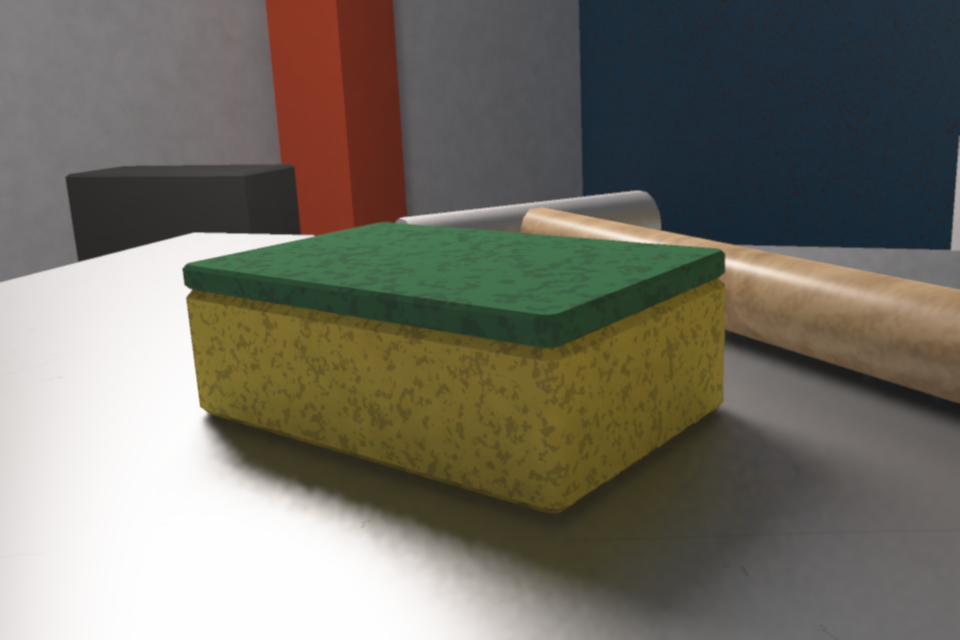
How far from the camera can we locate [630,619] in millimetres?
140

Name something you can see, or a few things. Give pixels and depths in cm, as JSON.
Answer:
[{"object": "sponge", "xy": [465, 351], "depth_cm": 17.6}]

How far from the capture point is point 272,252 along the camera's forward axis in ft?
0.78

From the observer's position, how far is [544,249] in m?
0.23

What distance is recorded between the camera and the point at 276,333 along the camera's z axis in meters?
0.21

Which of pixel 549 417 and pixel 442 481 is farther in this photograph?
pixel 442 481

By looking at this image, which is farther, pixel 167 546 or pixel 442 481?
pixel 442 481

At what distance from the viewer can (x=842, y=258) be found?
1.260ft

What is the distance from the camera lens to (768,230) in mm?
3582

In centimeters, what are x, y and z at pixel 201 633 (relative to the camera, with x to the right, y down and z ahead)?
(-4.1, 4.6, 14.2)

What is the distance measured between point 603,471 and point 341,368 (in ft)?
0.19

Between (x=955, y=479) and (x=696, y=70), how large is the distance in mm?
3684

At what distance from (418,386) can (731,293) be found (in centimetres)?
11.7

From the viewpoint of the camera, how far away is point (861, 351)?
8.99 inches

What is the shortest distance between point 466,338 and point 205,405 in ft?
0.29

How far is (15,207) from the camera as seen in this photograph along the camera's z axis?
252.3cm

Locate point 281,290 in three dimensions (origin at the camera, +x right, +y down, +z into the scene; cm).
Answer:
(-4.2, -0.6, 20.6)
